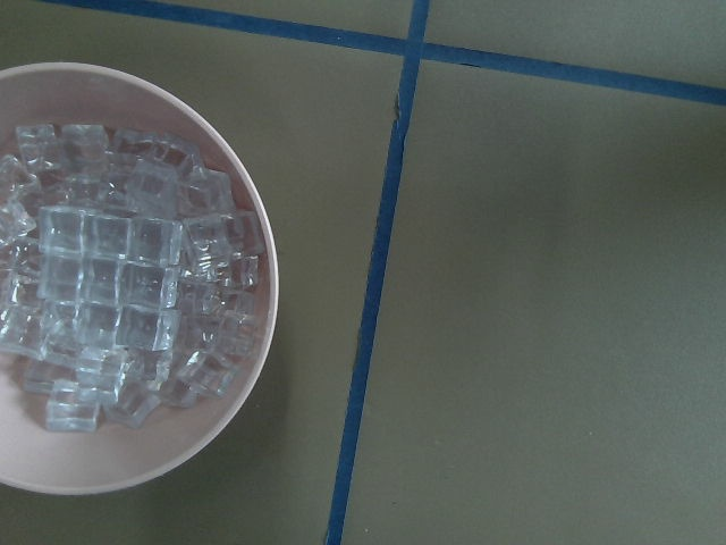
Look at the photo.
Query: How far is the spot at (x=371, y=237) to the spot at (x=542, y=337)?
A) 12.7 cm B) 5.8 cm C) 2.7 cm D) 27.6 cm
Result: A
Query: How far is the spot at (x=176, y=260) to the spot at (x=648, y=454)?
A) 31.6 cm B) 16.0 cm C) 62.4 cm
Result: A
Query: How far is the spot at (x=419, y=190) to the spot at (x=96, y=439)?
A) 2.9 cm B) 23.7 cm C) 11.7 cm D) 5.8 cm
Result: B
